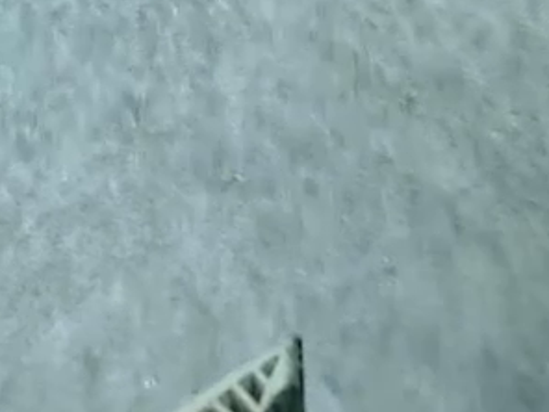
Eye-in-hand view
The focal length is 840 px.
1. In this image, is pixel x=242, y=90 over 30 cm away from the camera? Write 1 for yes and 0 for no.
0
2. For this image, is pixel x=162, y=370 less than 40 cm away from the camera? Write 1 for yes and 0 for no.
1
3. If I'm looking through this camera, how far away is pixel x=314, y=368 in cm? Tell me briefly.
Estimated at 19.6 cm.
